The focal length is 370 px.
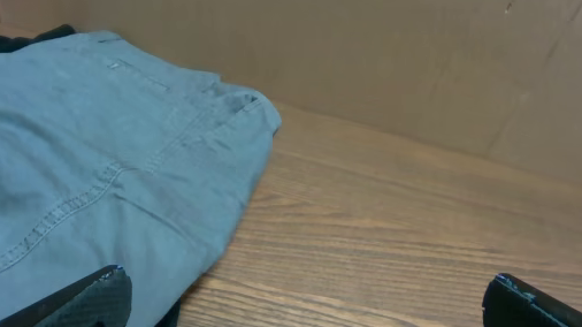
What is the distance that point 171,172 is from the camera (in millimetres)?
340

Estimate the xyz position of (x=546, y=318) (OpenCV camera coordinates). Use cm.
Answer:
(5.0, 3.0, 7.0)

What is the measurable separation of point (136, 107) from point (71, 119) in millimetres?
66

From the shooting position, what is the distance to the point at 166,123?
1.307 ft

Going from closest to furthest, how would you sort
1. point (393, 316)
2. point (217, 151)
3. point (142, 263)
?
point (142, 263) < point (393, 316) < point (217, 151)

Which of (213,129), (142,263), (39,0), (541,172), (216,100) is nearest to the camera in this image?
(142,263)

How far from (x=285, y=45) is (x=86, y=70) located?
0.271 meters

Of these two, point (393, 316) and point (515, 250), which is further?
point (515, 250)

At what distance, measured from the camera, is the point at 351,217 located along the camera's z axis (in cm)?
40.8

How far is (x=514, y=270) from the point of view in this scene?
0.402 meters

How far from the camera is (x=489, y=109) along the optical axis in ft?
1.955

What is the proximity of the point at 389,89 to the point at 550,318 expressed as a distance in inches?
21.69

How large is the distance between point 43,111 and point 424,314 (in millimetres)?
381

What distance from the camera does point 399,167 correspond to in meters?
0.535

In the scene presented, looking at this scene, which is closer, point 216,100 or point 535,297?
point 535,297

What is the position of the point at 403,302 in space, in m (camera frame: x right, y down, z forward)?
(0.098, 0.121, 0.324)

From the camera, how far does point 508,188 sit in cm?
57.3

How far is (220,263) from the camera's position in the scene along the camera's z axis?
311 millimetres

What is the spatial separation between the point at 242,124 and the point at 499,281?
359mm

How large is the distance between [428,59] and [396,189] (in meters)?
0.219

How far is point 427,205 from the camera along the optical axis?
46.7 centimetres

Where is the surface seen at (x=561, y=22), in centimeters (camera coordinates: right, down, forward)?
(39.1, -20.4, 51.1)
